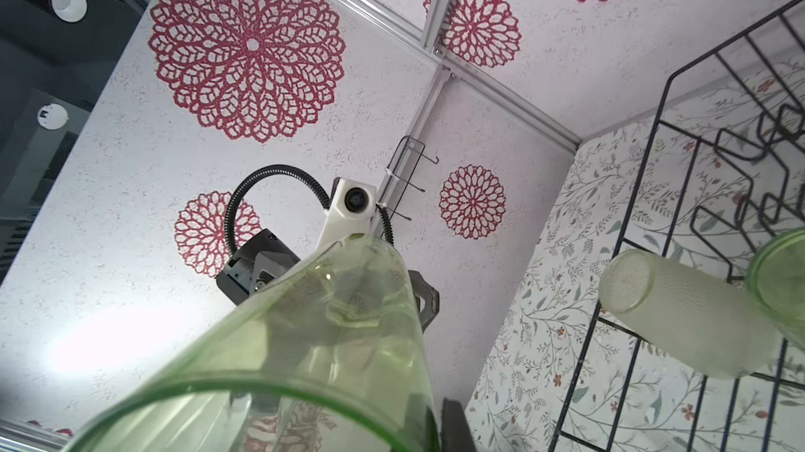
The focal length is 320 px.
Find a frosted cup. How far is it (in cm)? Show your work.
Position in the image: (684, 310)
Edges: (667, 352), (708, 274)
Apparent size = sqrt((708 - 667)^2 + (352 - 274)^2) = 88 px
True size: about 7.0 cm
Depth = focal length * true size / apparent size = 320 * 7.0 / 88 = 25.5 cm
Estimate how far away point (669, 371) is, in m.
0.346
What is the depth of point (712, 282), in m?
0.260
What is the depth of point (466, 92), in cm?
76.9
